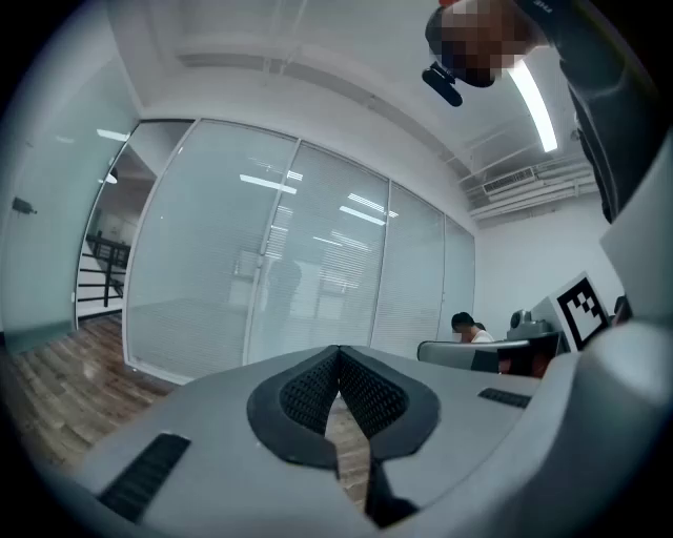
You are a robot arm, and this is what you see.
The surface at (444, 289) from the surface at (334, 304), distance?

1.69 meters

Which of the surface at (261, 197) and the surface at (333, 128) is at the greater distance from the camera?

the surface at (333, 128)

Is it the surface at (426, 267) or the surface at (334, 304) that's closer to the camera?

the surface at (334, 304)

